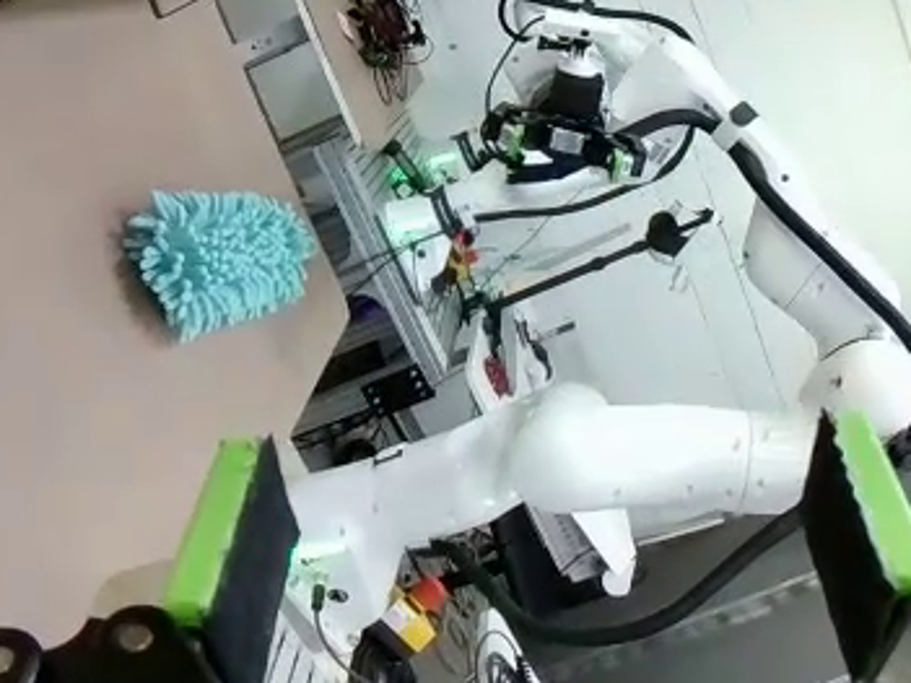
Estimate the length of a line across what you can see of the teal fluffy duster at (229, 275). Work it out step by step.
Physical size ~ 10.7 cm
Endpoints: (203, 194), (244, 320)
Size in pixels = sqrt((244 - 203)**2 + (320 - 194)**2) = 133 px
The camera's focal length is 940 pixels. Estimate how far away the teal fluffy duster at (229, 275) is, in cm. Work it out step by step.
Distance = focal length * physical size / size in pixels = 940 * 10.7 / 133 = 75.6 cm
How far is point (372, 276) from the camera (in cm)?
221.3
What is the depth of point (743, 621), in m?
3.401
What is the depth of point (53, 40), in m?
0.638
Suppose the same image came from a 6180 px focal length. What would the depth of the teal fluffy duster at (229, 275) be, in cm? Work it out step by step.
Distance = focal length * physical size / size in pixels = 6180 * 10.7 / 133 = 497.2 cm
